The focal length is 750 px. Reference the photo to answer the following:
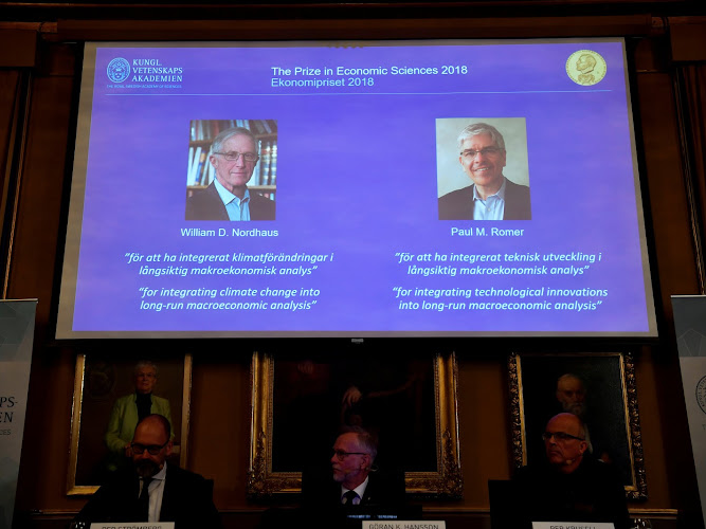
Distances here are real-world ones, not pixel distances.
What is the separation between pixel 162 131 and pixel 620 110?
2785 mm

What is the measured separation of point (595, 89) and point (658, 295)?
132 cm

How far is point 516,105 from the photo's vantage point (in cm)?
460

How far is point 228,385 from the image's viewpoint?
440cm

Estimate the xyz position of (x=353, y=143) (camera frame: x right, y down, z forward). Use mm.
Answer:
(0, -728, 4531)

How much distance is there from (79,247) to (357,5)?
230 centimetres

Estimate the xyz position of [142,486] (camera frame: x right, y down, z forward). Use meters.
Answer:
(-1.05, 1.11, 3.76)

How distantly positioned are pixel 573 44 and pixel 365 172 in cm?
155

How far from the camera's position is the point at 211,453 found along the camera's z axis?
430cm

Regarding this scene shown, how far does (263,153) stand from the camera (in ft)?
14.8

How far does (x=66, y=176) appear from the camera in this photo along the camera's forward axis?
4.45 meters

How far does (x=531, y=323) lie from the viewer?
4253 mm

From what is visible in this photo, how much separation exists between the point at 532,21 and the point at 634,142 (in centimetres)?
98

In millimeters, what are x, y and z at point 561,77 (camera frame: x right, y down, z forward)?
(1281, -1148, 4651)

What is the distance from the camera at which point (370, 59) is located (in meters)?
4.69

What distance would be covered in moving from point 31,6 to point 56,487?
2997 mm

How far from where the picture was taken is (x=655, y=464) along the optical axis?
427 centimetres

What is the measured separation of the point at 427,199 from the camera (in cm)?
445
